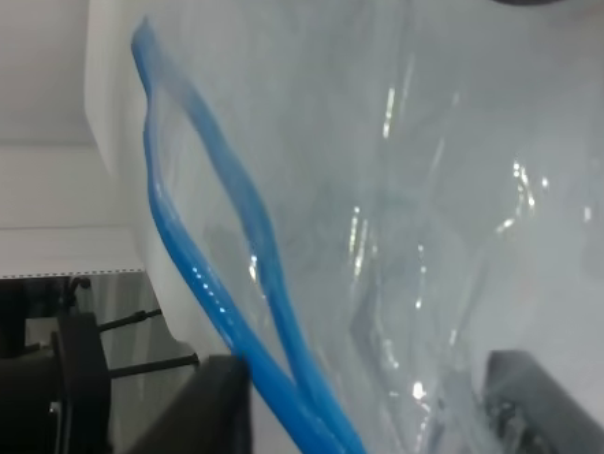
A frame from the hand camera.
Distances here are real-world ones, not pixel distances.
Please estimate how far the point at column 560, row 182 lies from the point at column 59, row 37.
I get 32.1 inches.
What's nearer the camera in this picture, the point at column 371, row 30 or the point at column 59, row 37?
Should be the point at column 371, row 30.
Is the point at column 358, row 41 nearer the camera than the point at column 211, row 326, or is it the reverse?
Should be the point at column 358, row 41.
